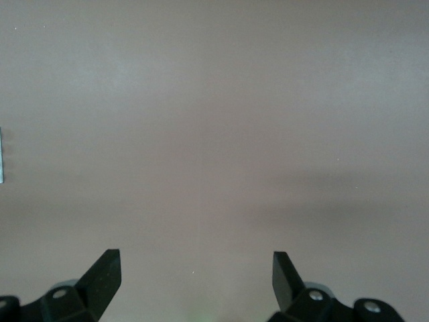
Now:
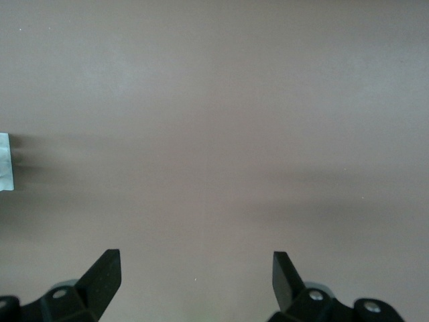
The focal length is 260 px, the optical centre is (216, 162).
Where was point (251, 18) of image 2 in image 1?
[241, 12]
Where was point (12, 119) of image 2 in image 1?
[8, 116]
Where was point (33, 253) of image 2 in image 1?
[30, 250]
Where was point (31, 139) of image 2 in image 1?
[27, 135]
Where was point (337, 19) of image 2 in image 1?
[326, 12]
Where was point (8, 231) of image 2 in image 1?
[4, 228]
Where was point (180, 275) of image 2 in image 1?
[176, 270]
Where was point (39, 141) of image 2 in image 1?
[34, 138]
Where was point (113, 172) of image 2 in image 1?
[108, 167]
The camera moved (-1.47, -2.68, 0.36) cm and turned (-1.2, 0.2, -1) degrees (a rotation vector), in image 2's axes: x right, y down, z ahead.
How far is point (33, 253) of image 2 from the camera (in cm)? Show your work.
In image 1: (30, 250)
Lens distortion: small
Corrected for the turn = (30, 250) rotated by (1.2, -0.2, 1) degrees = (28, 241)
Shift in y = 241 − 253 = -12 px
Pixels from centre = 241 − 162 = 79 px
Depth = (focal length × move down − pixels from centre × move ahead) ÷ shift = (260 × (-2.68) − 79 × 0.36) ÷ (-12) = (-696.8 − 28.44) ÷ (-12) = -725.24 ÷ (-12) = 60.4 cm
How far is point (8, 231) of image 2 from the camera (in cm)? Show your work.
In image 1: (4, 228)
Lens distortion: small
Corrected for the turn = (4, 228) rotated by (1.2, -0.2, 1) degrees = (2, 219)
Shift in y = 219 − 231 = -12 px
Pixels from centre = 219 − 162 = 57 px
Depth = (focal length × move down − pixels from centre × move ahead) ÷ shift = (260 × (-2.68) − 57 × 0.36) ÷ (-12) = (-696.8 − 20.52) ÷ (-12) = -717.32 ÷ (-12) = 59.8 cm
